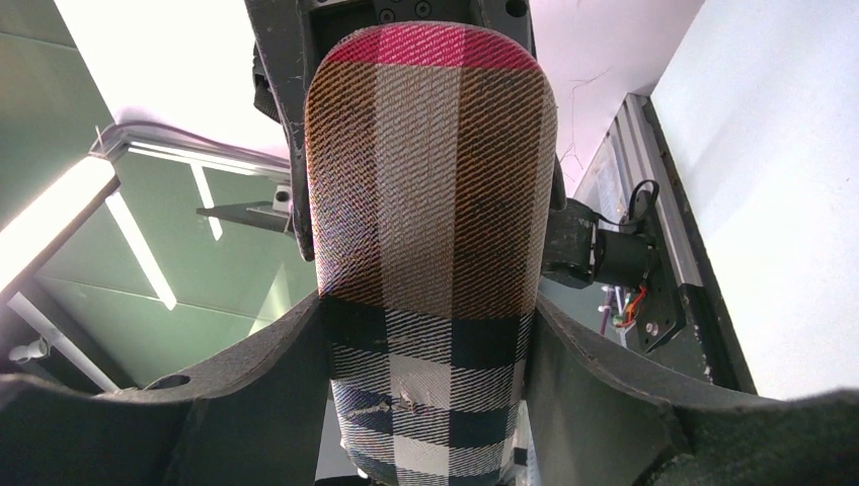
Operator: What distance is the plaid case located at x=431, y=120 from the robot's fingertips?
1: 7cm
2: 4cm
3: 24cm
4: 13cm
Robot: 1
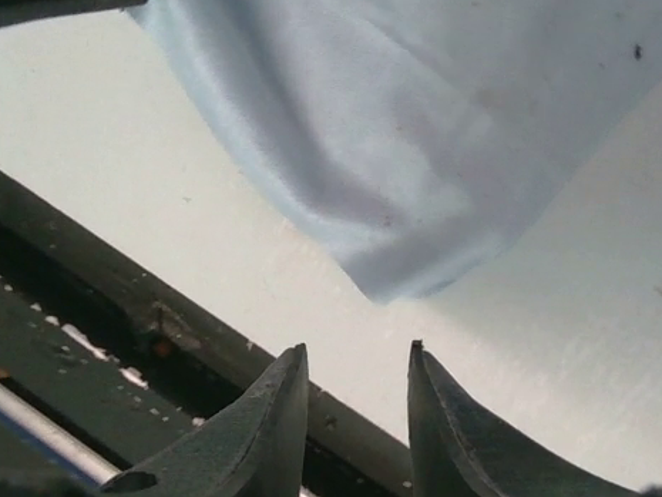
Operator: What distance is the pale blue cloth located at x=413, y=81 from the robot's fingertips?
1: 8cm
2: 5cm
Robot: 1
